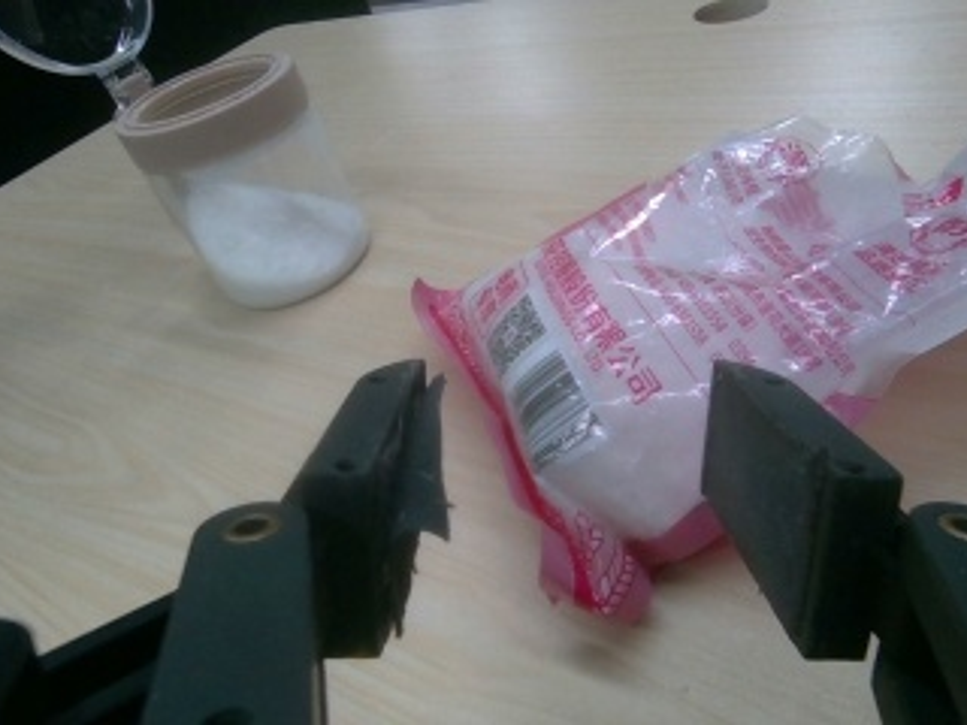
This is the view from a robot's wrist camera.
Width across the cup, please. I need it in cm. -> 7.3 cm
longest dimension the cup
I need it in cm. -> 11.3 cm
